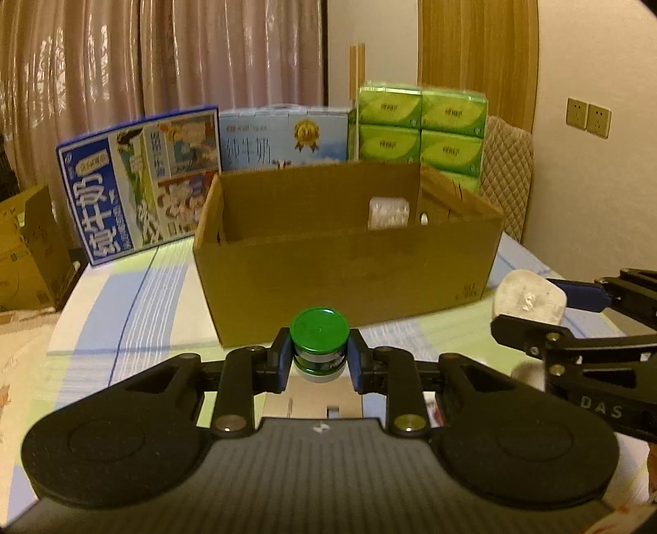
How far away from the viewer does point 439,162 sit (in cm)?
56.5

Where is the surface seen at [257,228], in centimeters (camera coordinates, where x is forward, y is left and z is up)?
(46.9, 9.8, 5.0)

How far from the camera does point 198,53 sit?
43.34 inches

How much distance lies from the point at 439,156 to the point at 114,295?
63.0cm

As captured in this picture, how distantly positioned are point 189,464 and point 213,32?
154.8 cm

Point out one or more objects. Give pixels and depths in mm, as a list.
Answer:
- cardboard box (345, 263): 282 mm
- jar (319, 345): 133 mm

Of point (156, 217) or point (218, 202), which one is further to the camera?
point (156, 217)

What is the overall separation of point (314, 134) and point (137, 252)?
0.372 meters

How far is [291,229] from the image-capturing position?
0.484 m

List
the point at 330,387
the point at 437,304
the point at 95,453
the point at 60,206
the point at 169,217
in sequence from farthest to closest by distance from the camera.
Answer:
1. the point at 60,206
2. the point at 169,217
3. the point at 437,304
4. the point at 330,387
5. the point at 95,453

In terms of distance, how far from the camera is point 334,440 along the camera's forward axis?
55 mm

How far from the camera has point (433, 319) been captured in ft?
1.146

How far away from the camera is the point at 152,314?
35.2 centimetres

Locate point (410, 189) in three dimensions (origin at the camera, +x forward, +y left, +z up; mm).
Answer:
(488, -150, 119)

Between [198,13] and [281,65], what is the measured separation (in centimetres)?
50.5

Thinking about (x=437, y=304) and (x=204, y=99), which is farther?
(x=204, y=99)

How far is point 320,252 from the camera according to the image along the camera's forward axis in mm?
269

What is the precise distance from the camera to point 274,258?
0.861ft
